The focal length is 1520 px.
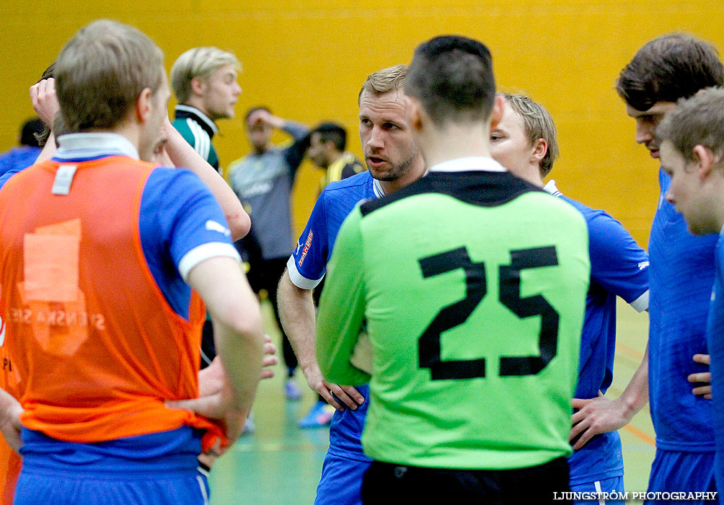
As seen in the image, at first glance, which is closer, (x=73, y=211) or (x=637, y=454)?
(x=73, y=211)

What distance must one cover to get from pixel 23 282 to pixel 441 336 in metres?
0.89

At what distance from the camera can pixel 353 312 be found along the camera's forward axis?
3164mm

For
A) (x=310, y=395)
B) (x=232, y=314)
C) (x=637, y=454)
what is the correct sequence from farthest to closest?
(x=310, y=395), (x=637, y=454), (x=232, y=314)

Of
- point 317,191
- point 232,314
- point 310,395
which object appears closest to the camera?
point 232,314

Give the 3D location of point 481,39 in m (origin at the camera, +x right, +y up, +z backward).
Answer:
(1.65, 2.94, -21.00)

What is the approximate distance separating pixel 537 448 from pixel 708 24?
1881cm

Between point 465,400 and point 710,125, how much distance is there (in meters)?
1.04

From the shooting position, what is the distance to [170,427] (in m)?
3.12

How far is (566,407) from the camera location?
3131 millimetres

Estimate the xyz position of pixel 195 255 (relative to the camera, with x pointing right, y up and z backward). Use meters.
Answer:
(-0.32, -0.01, -2.92)

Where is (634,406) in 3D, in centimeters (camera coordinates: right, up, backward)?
(79, -45, -443)

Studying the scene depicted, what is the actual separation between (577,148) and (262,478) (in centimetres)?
1281

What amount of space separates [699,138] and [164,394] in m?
1.38

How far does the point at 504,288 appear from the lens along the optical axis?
298cm

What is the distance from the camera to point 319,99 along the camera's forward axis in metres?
21.2

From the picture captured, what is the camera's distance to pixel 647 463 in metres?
9.77

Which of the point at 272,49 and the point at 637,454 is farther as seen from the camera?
the point at 272,49

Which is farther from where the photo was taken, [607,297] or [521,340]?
[607,297]

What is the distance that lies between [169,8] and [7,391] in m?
17.6

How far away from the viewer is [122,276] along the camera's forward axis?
9.81ft

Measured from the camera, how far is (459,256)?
9.66 ft

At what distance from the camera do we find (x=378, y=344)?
3.04m
